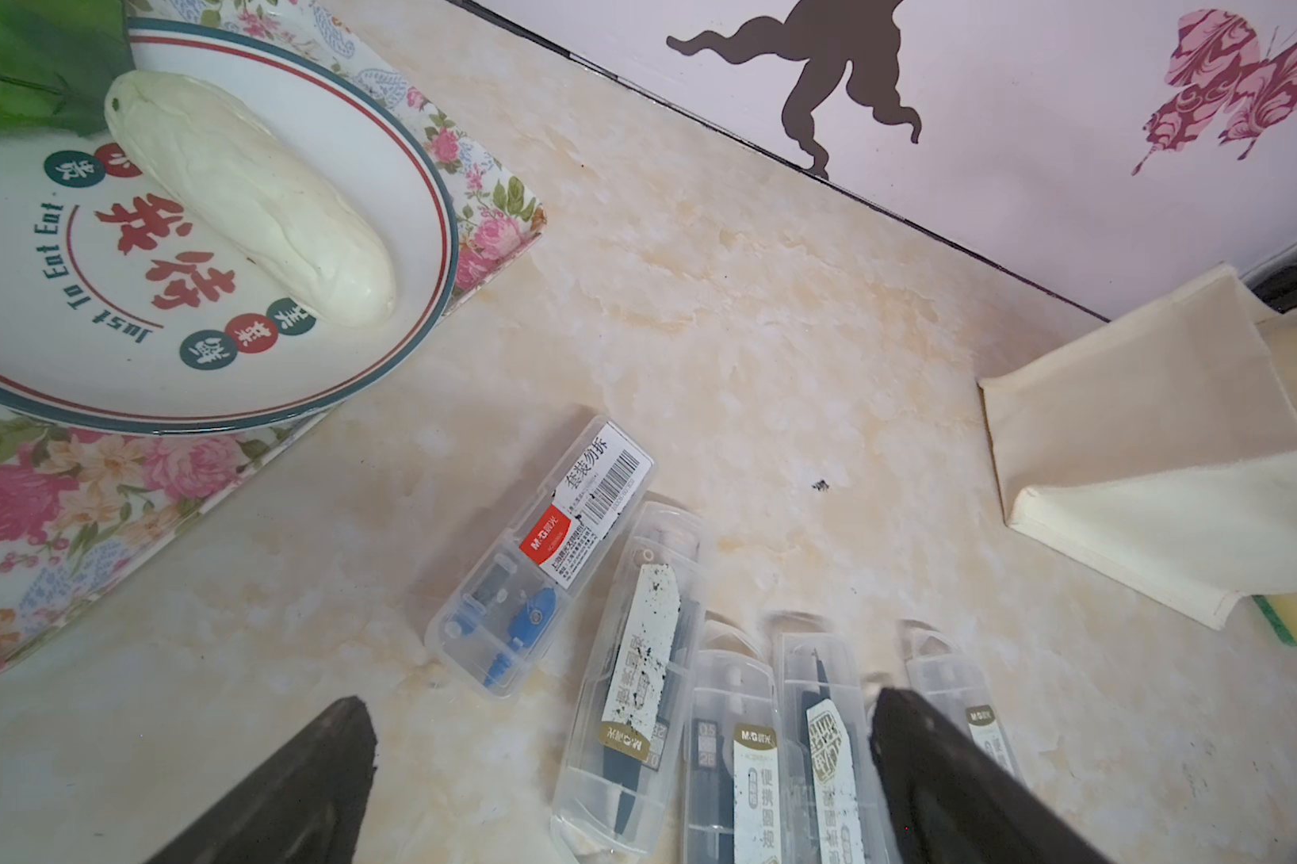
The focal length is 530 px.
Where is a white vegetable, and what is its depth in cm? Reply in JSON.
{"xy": [186, 130], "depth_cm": 19.7}
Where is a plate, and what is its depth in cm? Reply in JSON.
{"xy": [38, 276], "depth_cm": 19.6}
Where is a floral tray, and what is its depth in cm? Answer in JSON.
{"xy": [6, 514], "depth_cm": 17.3}
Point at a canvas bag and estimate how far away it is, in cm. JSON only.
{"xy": [1164, 471], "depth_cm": 29.9}
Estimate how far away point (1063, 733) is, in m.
0.319
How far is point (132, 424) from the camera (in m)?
0.175
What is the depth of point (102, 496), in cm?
18.5
